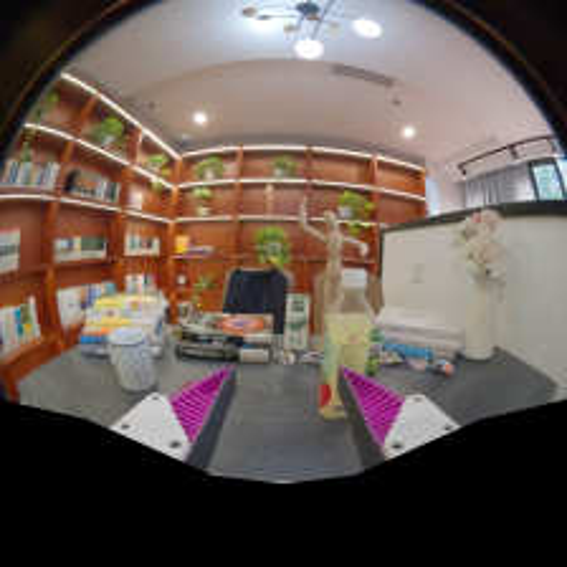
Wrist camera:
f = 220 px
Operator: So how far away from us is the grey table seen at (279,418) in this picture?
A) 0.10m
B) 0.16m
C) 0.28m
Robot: C
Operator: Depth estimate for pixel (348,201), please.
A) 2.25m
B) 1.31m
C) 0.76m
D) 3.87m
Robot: A
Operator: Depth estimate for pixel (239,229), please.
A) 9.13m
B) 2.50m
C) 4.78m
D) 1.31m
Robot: B
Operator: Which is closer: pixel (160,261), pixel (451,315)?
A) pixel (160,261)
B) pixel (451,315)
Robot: B
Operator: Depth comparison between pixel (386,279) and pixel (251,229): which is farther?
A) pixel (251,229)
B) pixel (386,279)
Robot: A
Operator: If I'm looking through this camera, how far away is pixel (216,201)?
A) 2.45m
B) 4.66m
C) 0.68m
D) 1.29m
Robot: A
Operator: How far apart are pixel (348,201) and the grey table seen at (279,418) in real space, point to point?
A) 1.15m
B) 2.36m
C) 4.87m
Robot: B
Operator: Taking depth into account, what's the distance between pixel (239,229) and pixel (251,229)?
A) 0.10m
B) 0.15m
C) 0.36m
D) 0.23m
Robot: B
